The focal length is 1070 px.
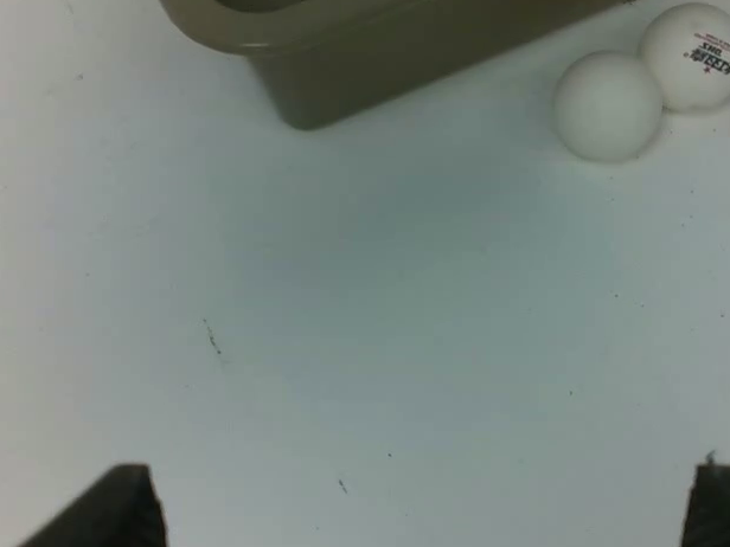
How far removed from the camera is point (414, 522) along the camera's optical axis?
0.342m

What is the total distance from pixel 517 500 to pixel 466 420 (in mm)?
32

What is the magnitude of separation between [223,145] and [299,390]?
111 mm

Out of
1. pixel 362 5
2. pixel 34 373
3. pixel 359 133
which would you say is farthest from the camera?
pixel 359 133

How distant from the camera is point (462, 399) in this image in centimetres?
36.2

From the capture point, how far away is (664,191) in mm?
400

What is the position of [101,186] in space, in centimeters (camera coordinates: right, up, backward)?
(-10.1, 3.4, -41.7)

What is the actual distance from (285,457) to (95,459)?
0.063 m

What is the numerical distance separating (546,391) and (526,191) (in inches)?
3.26

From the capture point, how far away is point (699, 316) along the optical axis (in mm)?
373

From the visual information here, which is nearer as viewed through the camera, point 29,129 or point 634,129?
point 634,129

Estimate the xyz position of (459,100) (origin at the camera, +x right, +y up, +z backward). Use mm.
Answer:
(38, 70, -428)

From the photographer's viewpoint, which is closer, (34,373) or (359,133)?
(34,373)

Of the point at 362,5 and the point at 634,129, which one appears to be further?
the point at 634,129

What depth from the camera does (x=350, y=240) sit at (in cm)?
39.7

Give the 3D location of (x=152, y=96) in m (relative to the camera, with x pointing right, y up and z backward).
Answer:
(-0.086, 0.072, -0.438)

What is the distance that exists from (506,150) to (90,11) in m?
0.191

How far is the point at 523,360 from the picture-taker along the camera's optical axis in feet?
1.209

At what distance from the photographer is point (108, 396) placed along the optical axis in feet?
1.218

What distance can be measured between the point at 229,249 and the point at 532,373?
0.121 meters

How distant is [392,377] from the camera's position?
368mm

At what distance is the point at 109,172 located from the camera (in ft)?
1.378

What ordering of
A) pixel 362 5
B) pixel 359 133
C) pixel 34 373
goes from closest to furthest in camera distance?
1. pixel 362 5
2. pixel 34 373
3. pixel 359 133
